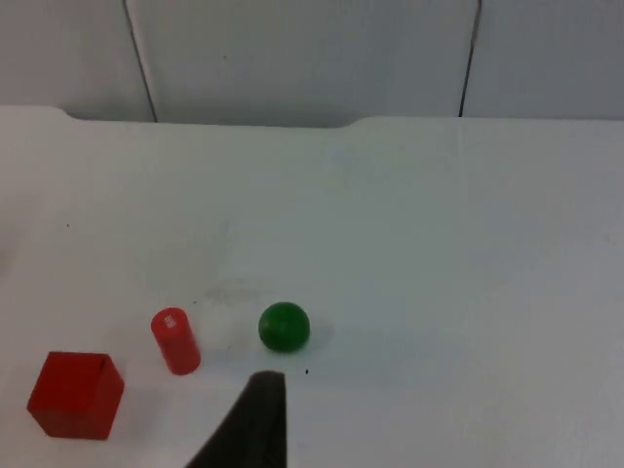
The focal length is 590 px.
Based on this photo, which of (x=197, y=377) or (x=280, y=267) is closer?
(x=197, y=377)

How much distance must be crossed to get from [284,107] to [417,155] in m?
0.190

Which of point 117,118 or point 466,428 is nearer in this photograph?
point 466,428

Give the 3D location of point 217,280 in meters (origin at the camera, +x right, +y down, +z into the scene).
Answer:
(-0.090, 0.029, 0.575)

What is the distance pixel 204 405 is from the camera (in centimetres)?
48.7

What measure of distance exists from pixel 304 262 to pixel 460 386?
0.189 m

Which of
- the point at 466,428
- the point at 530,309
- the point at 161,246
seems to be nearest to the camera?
the point at 466,428

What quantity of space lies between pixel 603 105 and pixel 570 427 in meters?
0.423

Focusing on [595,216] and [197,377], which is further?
[595,216]

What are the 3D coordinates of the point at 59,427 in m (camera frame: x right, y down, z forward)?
(-0.190, 0.134, 0.454)

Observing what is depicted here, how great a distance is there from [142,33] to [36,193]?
8.88 inches

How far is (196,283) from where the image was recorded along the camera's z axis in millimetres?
574

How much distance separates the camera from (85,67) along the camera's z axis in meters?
0.758

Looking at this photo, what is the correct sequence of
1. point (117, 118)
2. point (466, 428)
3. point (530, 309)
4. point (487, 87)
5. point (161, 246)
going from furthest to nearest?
point (117, 118)
point (487, 87)
point (161, 246)
point (530, 309)
point (466, 428)

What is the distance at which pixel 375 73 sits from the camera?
0.714 metres

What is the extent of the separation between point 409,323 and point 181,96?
440 mm

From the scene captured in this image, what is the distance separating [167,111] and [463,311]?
482mm

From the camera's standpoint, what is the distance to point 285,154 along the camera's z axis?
2.303 ft

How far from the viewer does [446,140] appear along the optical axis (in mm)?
708

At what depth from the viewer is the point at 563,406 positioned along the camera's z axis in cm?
47.4

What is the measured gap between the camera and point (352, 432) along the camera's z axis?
46.6cm

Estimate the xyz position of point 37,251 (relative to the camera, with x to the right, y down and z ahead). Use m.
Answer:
(-0.278, 0.001, 0.610)

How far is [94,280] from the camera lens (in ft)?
1.907
